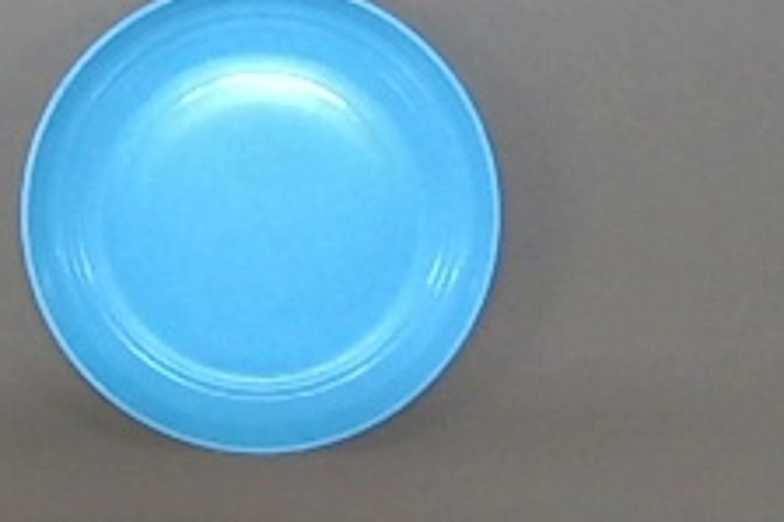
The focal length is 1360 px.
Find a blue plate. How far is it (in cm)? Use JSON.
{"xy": [264, 218], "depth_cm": 57.9}
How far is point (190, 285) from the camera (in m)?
0.582
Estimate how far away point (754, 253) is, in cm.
58.1
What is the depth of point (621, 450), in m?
0.591
